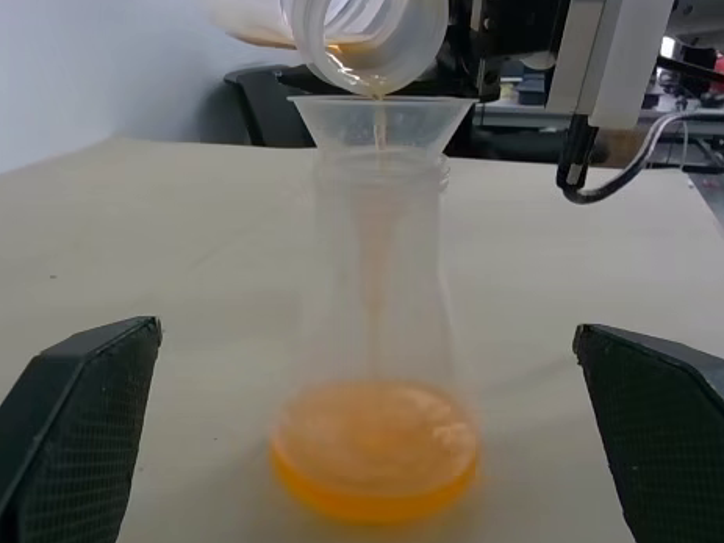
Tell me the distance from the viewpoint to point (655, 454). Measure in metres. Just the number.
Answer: 0.080
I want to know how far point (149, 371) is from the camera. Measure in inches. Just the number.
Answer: 3.8
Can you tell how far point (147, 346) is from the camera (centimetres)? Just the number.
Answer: 9.5
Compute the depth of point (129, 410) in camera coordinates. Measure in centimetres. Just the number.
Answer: 8.4
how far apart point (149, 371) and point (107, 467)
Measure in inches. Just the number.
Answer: 1.0
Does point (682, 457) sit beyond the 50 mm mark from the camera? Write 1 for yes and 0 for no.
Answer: 1
